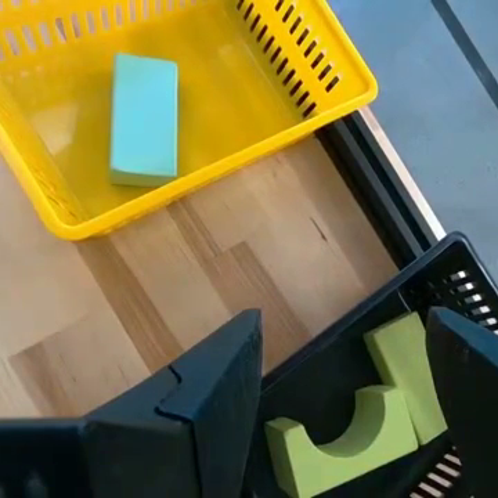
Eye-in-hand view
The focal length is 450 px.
Someone directly in front of the camera, looking back at it, wants to face the black bin seen at (464, 299). Should they turn right or left?
Options: right | left
left
In the camera's view, which way, left or right, should the teal bar be pushed to move it toward the gripper?
Options: left | right
right
From the camera's view, to which side is the gripper displaced from the teal bar, right or left?
Options: left | right
right
